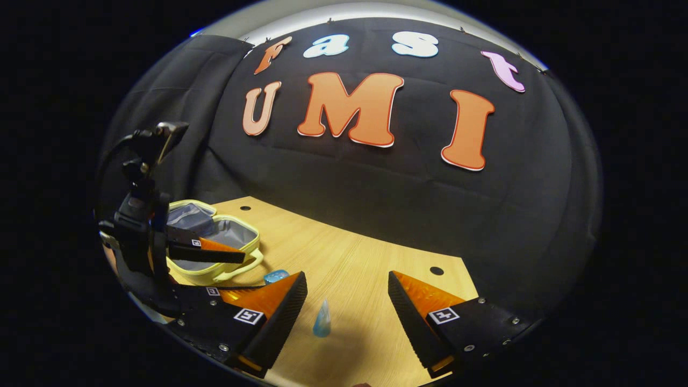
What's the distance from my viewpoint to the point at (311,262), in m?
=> It's 0.431 m away.
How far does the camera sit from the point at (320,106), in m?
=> About 0.545 m from the camera.
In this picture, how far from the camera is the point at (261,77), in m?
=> Roughly 0.637 m from the viewpoint.
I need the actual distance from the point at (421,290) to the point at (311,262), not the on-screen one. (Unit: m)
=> Estimated: 0.378 m.
